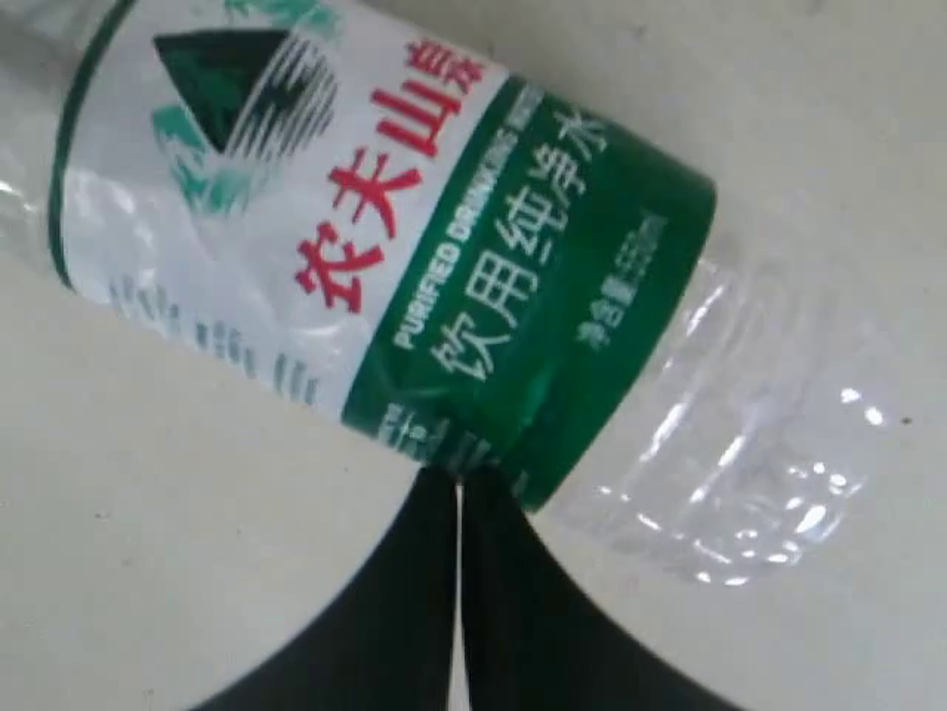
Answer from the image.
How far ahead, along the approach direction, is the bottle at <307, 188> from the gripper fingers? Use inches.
0.4 in more.
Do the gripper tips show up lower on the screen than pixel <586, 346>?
Yes.
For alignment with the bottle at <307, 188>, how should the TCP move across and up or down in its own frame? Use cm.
The gripper should go 2.4 cm to the left and 5.3 cm up.
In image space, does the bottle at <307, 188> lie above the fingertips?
Yes.
